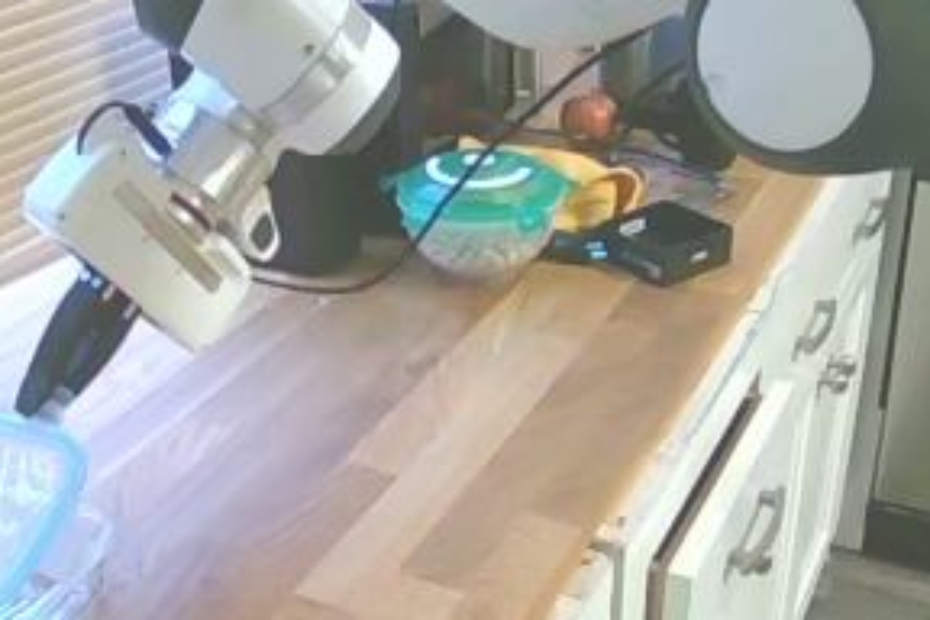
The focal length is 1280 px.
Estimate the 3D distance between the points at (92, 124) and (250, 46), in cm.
11.3
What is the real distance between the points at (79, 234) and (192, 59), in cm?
12.7
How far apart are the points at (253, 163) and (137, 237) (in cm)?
9.1
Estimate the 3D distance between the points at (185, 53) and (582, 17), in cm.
26.0
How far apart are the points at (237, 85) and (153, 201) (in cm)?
10.7
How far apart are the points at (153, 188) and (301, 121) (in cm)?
11.2
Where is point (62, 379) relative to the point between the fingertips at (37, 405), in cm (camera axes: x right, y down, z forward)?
1.8, -1.7, -0.6
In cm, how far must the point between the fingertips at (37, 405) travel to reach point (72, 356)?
4.1
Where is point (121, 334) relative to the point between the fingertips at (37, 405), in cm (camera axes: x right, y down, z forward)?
5.1, -4.6, 2.0
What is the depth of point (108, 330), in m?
0.841
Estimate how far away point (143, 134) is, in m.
0.810
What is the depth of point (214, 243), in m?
0.874
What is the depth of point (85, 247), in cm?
79.0
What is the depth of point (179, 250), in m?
0.859
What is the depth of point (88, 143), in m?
0.778
